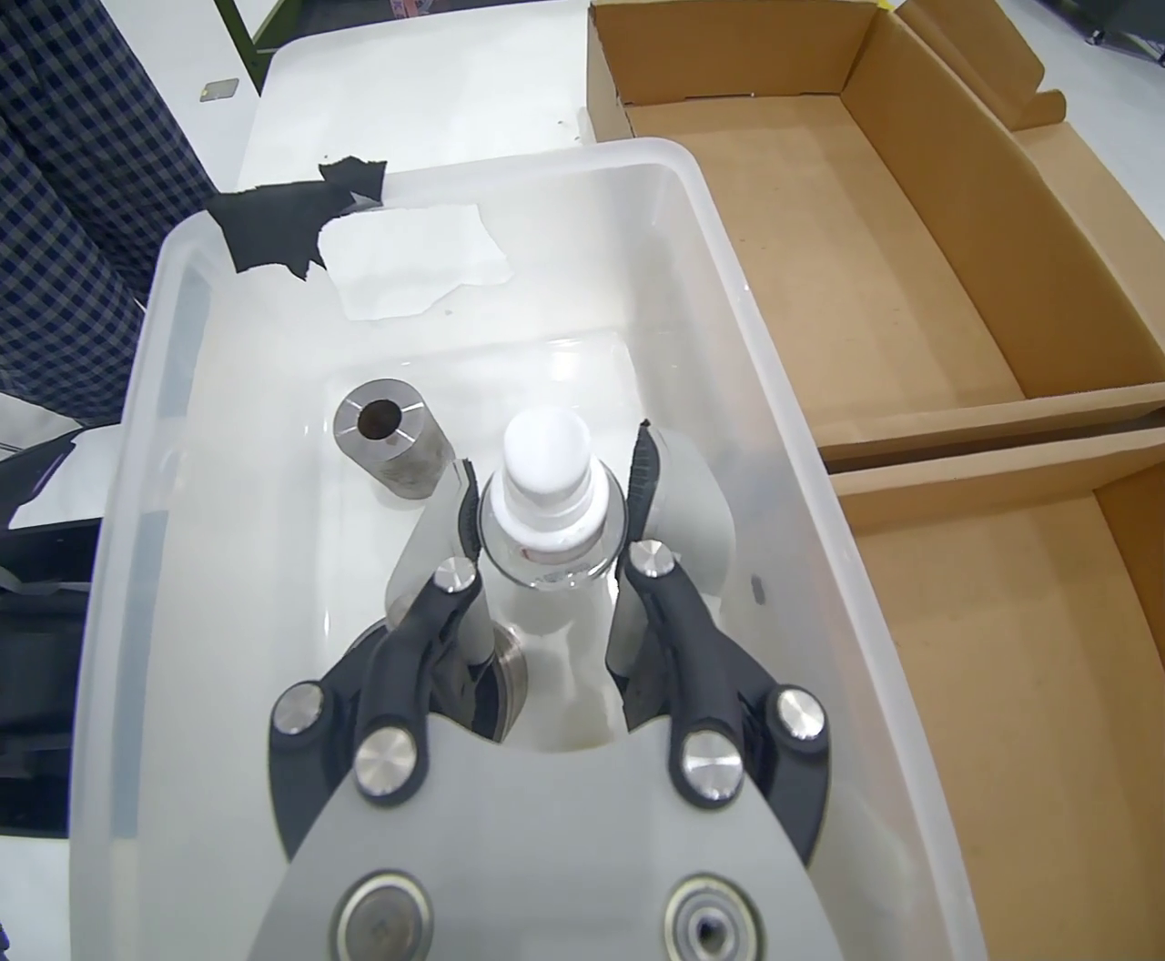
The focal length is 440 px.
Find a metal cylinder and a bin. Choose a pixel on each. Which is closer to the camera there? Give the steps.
Metal cylinder: at (390, 442), depth ≈ 17.0 cm
Bin: at (727, 262), depth ≈ 13.8 cm
Compare the depths: 13.8 < 17.0
Closer: bin
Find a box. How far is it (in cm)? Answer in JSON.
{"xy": [864, 274], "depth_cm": 25.0}
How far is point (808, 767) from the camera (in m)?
0.062
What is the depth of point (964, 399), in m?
0.219
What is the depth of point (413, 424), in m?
0.172
